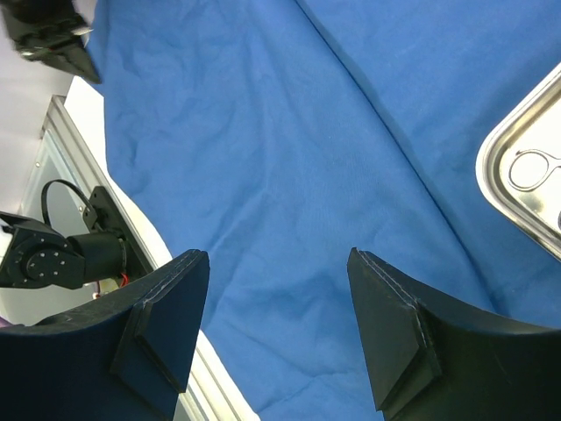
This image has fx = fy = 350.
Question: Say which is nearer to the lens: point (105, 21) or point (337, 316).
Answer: That would be point (337, 316).

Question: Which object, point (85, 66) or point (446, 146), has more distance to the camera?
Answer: The more distant is point (85, 66).

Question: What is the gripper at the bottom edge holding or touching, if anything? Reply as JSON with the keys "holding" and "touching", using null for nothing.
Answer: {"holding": null, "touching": null}

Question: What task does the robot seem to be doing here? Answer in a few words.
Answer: Possibly handling surgical instruments

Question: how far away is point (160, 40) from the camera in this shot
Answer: Point (160, 40) sits about 0.387 meters away.

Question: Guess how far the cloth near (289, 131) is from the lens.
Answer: The camera is 0.298 meters from the cloth near (289, 131).

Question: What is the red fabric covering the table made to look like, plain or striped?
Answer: The fabric covering the table is blue, not red, and it looks plain.

